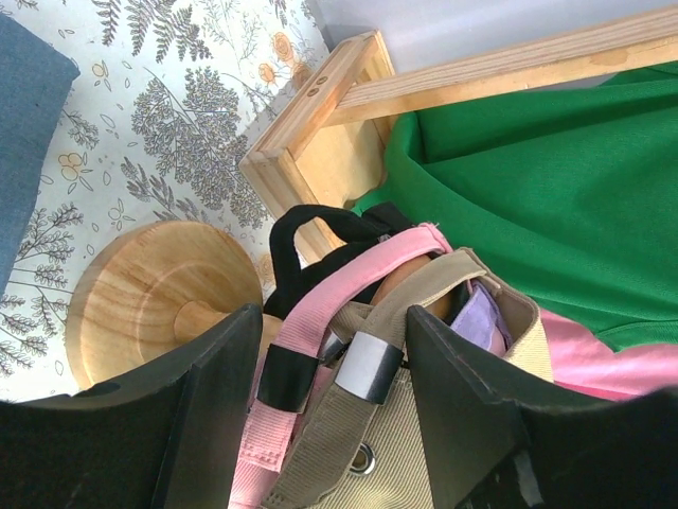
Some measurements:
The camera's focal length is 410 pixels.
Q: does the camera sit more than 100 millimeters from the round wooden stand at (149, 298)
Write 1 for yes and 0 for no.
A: 1
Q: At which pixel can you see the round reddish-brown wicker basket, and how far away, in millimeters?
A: I don't see any round reddish-brown wicker basket in this image.
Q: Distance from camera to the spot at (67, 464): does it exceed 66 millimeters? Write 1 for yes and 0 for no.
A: 0
